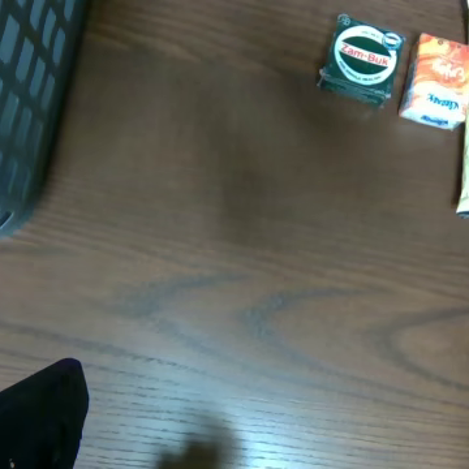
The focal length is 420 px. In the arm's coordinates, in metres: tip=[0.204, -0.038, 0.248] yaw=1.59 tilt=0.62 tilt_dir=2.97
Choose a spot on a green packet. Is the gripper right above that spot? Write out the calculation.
Green packet: pixel (357, 73)
Spot straight below the gripper: (243, 324)
Gap right in the picture ~ 0.090 m
Gap up in the picture ~ 0.211 m
Picture right, in the arm's axes = (cos(yaw), sin(yaw)) = (cos(1.59), sin(1.59)) = (-0.019, 1.000)
Picture up, in the arm's axes = (-sin(yaw), cos(yaw)) = (-1.000, -0.019)
Move = gap right * picture right + gap up * picture up = 0.090 * (-0.019, 1.000) + 0.211 * (-1.000, -0.019) = (-0.213, 0.086) m
New position = tip + move = (0.204, -0.038) + (-0.213, 0.086) = (-0.009, 0.048) m
Distance to move = sqrt((-0.213)**2 + 0.086**2) = 0.230 m
Lined up (within 0.02 m)? 0.230 >= 0.02, so no
